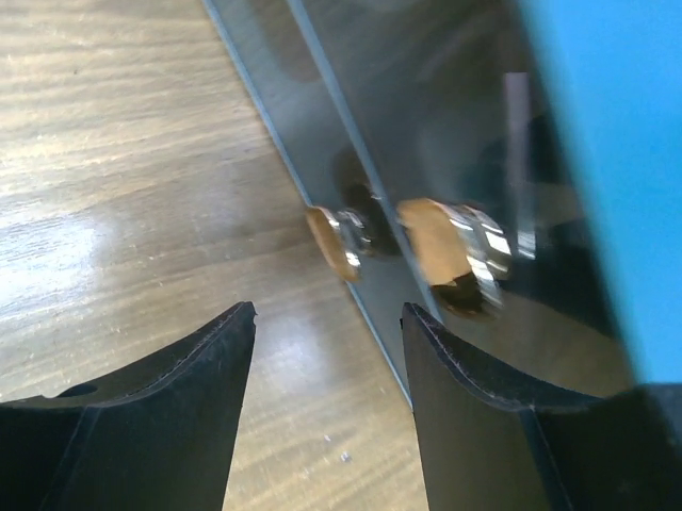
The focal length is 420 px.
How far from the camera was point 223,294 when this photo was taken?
0.702 ft

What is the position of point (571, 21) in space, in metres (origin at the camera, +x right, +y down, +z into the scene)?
(0.045, -0.047, 0.081)

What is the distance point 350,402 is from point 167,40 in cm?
21.6

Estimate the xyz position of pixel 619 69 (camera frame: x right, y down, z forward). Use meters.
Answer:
(0.060, -0.041, 0.089)

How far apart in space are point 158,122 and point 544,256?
0.18m

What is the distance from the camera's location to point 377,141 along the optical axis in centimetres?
13.9

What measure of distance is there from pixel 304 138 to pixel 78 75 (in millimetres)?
102

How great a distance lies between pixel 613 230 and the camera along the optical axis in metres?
0.09

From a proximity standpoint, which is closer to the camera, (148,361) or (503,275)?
(148,361)

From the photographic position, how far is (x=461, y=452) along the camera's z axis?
75mm

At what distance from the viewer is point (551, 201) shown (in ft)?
0.31

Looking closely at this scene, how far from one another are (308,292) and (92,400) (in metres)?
0.17

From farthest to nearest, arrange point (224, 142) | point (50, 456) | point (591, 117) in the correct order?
point (224, 142)
point (591, 117)
point (50, 456)

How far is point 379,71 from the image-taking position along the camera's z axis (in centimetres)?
12.1

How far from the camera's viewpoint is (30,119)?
174mm

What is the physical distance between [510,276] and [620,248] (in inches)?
1.18

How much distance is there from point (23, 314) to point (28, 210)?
0.04 meters

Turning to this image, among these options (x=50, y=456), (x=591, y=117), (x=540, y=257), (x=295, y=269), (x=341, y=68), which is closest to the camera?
(x=50, y=456)

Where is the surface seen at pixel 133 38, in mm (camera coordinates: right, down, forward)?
(-95, -101, 188)

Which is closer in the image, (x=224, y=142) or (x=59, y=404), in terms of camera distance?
(x=59, y=404)

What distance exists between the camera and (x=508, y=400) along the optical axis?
0.214ft

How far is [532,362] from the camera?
13.4 cm

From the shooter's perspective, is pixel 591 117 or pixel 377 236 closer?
pixel 591 117
